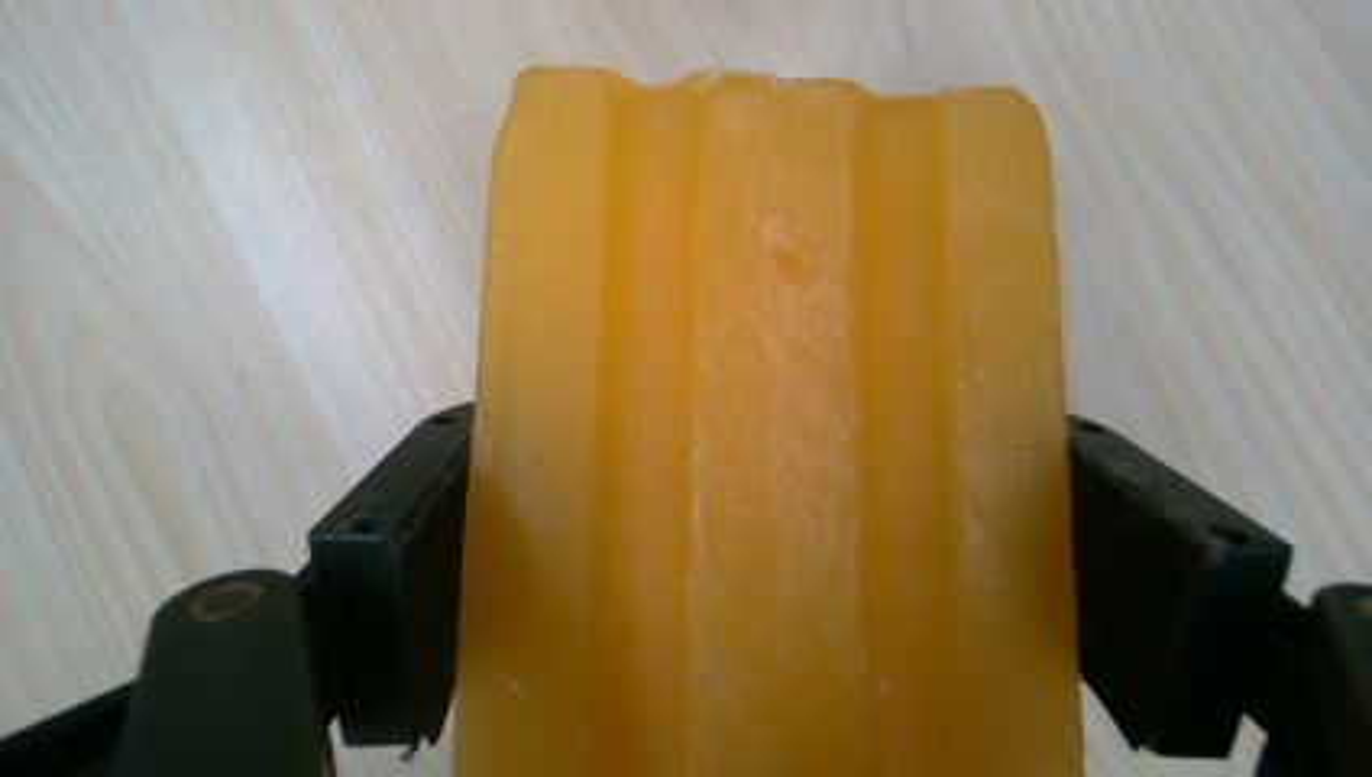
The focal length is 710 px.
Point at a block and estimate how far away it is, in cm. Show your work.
Location: (778, 471)
Opposite edges: (477, 422), (1062, 422)
Apparent span = 1062 - 477 = 585 px
Physical span ~ 6.4 cm
Depth = focal length * physical span / apparent span = 710 * 6.4 / 585 = 7.8 cm
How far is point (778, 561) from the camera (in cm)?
7.3
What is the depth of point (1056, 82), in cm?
15.8
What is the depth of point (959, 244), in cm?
7.7
